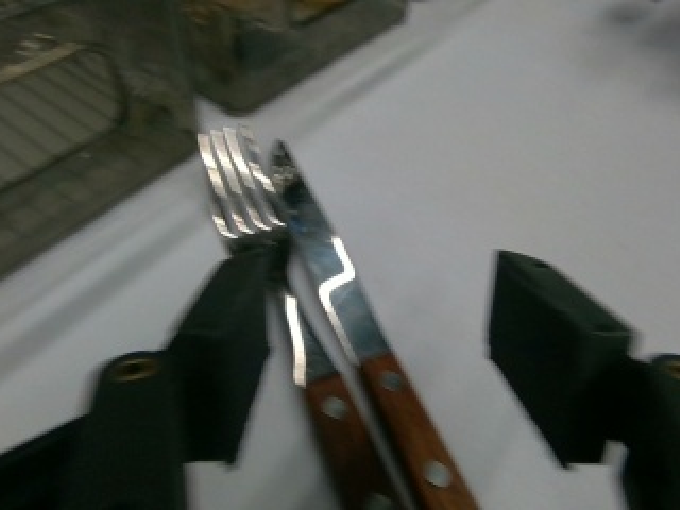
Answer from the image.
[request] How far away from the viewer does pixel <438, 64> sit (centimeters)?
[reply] 26.2 centimeters
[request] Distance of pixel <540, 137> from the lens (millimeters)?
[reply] 229 millimeters
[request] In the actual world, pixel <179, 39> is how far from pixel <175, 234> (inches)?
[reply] 2.7 inches
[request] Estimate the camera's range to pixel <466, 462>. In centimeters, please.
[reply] 13.2 centimeters
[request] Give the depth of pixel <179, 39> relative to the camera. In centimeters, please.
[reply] 16.2 centimeters
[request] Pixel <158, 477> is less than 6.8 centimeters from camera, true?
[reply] yes
